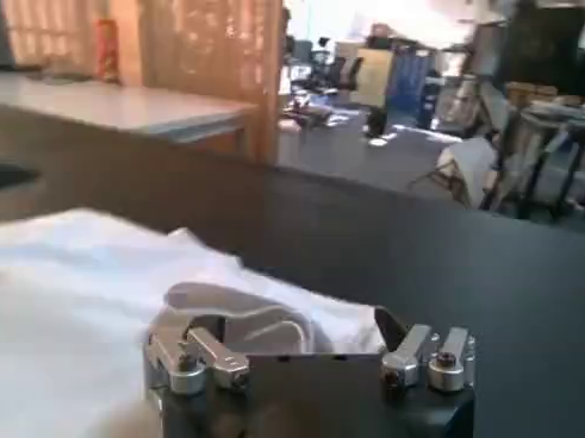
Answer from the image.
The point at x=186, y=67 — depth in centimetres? 152.1
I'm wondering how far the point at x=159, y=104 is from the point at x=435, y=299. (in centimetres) 99.8
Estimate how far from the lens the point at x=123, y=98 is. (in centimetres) 113.5
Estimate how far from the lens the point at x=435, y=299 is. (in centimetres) 32.2
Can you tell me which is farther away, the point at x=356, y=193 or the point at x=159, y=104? point at x=159, y=104
